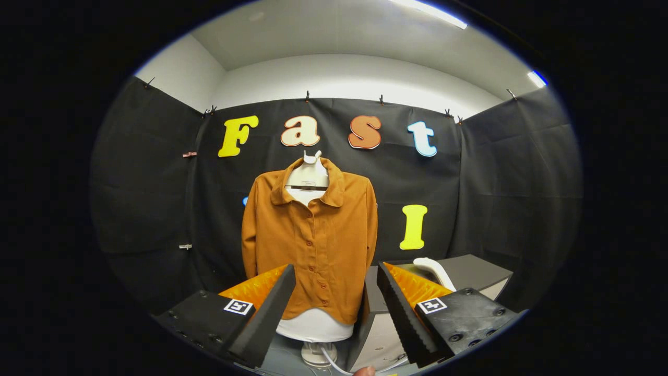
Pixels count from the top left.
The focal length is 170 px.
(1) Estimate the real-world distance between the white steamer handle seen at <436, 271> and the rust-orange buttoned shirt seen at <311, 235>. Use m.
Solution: 0.418
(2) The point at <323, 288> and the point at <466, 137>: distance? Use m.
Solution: 1.393
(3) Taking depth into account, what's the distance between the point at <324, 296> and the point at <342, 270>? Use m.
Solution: 0.124
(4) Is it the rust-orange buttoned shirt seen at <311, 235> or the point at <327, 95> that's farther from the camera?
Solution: point at <327, 95>
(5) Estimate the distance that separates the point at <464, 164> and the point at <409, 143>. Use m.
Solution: 0.452
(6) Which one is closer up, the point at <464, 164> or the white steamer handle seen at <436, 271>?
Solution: white steamer handle seen at <436, 271>
